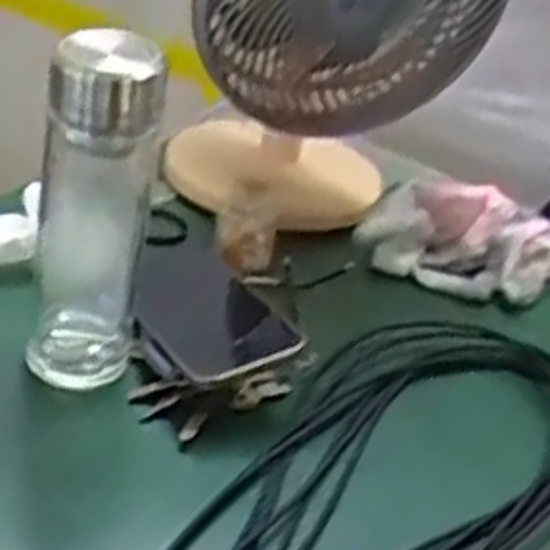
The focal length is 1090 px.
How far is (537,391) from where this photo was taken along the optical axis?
0.739 meters

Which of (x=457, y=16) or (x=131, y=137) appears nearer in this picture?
(x=131, y=137)

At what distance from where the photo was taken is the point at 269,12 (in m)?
0.806

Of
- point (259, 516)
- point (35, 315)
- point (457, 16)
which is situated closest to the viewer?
point (259, 516)

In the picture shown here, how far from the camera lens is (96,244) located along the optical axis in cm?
67.5

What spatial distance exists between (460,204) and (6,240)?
0.361 metres

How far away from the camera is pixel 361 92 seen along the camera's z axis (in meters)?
0.894

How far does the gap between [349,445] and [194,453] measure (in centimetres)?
9.8

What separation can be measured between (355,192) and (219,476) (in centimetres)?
40.4

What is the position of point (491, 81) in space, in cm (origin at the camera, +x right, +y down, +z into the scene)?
(21.6, -19.3, 116.3)

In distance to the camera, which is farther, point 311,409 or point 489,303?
point 489,303

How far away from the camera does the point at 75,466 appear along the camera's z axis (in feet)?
2.034

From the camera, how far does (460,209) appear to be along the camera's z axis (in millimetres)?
888

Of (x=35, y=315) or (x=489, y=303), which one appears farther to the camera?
(x=489, y=303)

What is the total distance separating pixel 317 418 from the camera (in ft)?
2.262

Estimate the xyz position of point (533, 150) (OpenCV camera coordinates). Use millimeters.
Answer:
(266, -127, 1194)

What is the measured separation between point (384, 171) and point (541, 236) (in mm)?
175

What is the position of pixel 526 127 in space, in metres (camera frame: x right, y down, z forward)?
(0.251, -0.147, 1.165)

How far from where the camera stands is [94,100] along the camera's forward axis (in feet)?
1.925

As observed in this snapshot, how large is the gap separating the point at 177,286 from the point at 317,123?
17.4 centimetres

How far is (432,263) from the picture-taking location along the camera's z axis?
886 millimetres

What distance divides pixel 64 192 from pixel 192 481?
0.195 metres

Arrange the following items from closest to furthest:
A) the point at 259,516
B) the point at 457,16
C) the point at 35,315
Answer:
1. the point at 259,516
2. the point at 35,315
3. the point at 457,16
